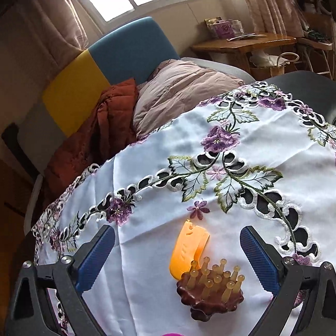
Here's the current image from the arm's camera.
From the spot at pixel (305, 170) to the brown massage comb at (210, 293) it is 190 mm.
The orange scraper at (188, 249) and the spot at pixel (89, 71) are 877 mm apart.
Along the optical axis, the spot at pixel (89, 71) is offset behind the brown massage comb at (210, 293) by 544 mm.
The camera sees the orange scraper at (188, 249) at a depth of 152 mm.
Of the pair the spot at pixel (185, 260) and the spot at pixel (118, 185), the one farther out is the spot at pixel (118, 185).
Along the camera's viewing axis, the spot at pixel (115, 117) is 518 mm out.
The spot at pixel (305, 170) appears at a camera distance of 154 mm.
